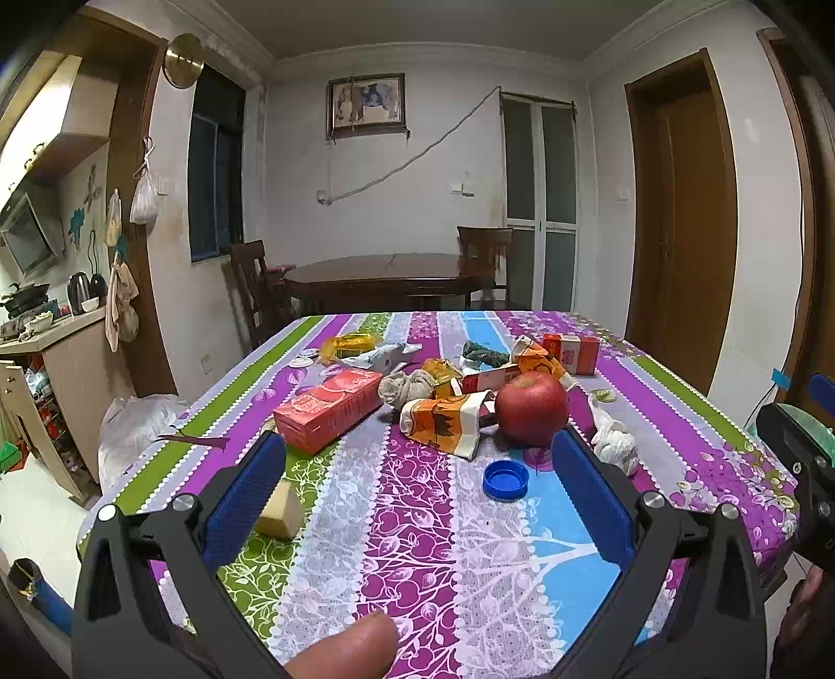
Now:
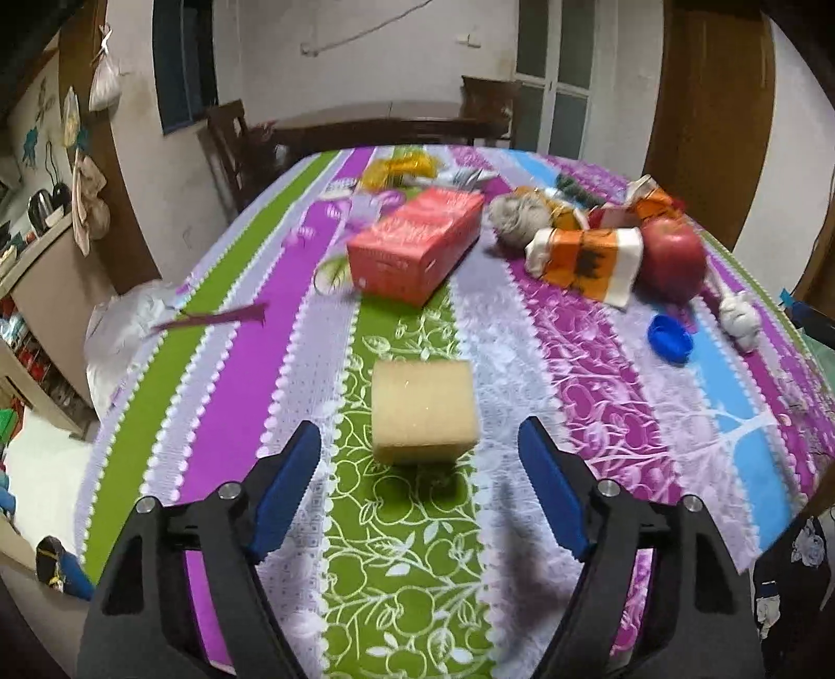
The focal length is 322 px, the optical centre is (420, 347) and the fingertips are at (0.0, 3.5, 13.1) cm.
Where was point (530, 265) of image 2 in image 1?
[402, 428]
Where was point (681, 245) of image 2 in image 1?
[535, 398]
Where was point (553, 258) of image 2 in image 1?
[416, 422]
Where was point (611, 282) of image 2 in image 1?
[461, 438]
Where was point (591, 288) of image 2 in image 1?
[445, 443]
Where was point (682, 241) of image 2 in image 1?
[539, 393]
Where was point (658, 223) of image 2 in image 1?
[519, 380]
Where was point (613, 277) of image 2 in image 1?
[463, 434]
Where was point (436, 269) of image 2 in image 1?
[327, 431]
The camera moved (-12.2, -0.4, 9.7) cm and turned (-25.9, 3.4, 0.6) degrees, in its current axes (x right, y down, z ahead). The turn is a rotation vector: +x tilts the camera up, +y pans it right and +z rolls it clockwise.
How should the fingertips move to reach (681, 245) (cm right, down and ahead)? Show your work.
Same point in image 1: (535, 398)
Lens distortion: too large to triangulate
Depth: about 17.7 cm
Right of the camera: about 20.1 cm
Down from the camera: about -7.8 cm
From the fingertips = (right, down, depth) - fingertips = (20.1, -7.8, 17.7) - (0.0, 3.5, 13.1) = (20.1, -11.3, 4.6) cm
Between the fingers? no
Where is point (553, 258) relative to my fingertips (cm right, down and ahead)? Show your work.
Same point in image 1: (416, 422)
Lens distortion: too large to triangulate
Depth: about 21.6 cm
Right of the camera: about 9.8 cm
Down from the camera: about -6.5 cm
From the fingertips = (right, down, depth) - fingertips = (9.8, -6.5, 21.6) - (0.0, 3.5, 13.1) = (9.8, -10.0, 8.5) cm
Between the fingers? no
